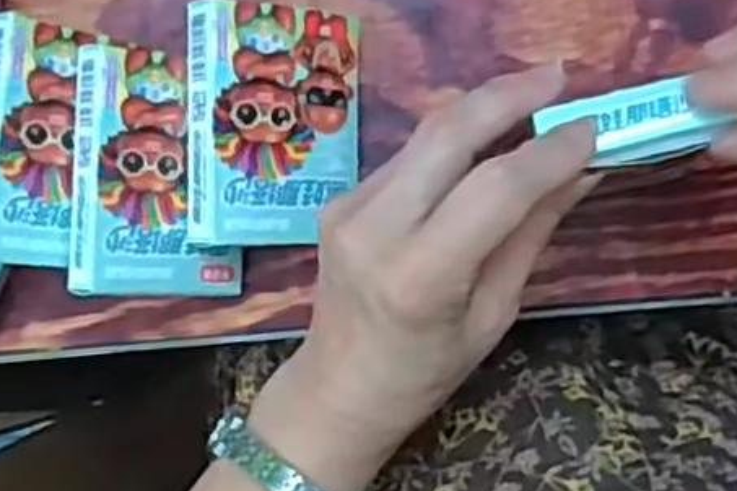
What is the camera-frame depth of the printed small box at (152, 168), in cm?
41.3
